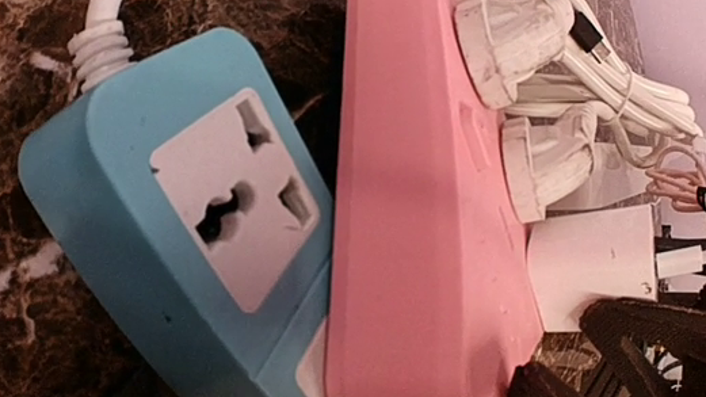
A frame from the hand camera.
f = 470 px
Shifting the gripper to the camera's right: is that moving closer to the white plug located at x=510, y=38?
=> Yes.
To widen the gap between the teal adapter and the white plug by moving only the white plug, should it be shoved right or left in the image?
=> Right.
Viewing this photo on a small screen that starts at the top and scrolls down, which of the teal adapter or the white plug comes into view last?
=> The teal adapter.
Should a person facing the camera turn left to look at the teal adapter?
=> No.
